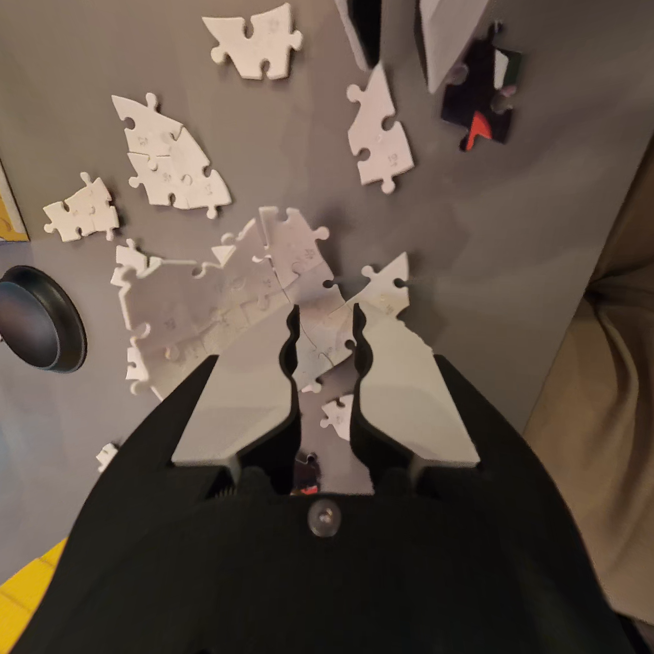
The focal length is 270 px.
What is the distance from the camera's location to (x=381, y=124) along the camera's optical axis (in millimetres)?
118

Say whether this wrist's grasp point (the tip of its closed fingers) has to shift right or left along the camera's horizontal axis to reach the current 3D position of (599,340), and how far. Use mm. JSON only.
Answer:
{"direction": "right", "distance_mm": 150}

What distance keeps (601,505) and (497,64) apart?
0.213 meters

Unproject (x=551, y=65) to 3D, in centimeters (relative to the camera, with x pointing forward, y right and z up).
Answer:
(9.9, 8.1, 9.4)

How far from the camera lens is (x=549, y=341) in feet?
0.412

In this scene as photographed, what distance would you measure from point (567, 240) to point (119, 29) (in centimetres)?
23.4

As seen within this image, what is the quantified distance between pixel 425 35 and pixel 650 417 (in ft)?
0.611

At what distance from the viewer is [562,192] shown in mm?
109

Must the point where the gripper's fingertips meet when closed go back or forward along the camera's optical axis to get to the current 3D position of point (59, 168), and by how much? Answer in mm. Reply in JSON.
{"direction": "forward", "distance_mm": 32}

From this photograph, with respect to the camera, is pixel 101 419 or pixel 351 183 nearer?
pixel 351 183

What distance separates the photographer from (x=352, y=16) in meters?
0.078

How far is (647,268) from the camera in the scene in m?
0.137

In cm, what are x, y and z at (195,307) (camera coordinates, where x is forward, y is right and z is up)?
(11.2, -5.4, 0.8)

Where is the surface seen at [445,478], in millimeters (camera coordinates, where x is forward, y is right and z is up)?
(59, 25, -32)

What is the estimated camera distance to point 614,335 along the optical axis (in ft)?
0.485

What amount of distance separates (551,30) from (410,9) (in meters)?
0.051

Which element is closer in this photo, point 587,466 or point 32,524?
point 587,466

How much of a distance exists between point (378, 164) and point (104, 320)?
8.58 inches

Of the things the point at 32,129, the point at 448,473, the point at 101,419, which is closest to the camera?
the point at 448,473

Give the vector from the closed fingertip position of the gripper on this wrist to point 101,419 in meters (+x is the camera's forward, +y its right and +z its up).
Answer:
(0.102, -0.202, -0.093)

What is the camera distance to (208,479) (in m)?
0.059

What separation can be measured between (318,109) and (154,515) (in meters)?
0.155

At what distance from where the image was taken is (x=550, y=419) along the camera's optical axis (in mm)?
153

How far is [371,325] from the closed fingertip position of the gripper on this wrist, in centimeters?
4.0

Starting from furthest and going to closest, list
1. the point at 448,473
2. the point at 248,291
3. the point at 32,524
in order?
1. the point at 32,524
2. the point at 248,291
3. the point at 448,473

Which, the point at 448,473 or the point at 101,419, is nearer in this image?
the point at 448,473

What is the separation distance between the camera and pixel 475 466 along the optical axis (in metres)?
0.061
